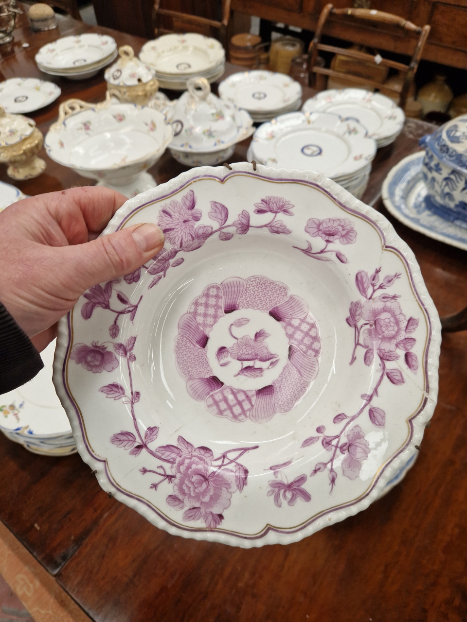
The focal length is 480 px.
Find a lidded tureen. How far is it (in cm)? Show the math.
Pixel: (206, 126)
Edge pixels: (187, 82), (224, 159)
Span in the image = √((224 − 187)² + (159 − 82)²) = 85 px
True span ≈ 17.6 cm
Distance = focal length × true span ÷ span in the image = 480 × 17.6 ÷ 85 = 99.4 cm
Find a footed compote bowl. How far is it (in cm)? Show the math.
Pixel: (109, 142)
Edge pixels: (48, 132), (162, 151)
Span in the image = √((162 − 48)² + (151 − 132)²) = 116 px
True span ≈ 24.1 cm
Distance = focal length × true span ÷ span in the image = 480 × 24.1 ÷ 116 = 99.7 cm
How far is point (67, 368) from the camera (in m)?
0.563
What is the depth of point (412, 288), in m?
0.579
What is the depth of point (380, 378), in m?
0.594
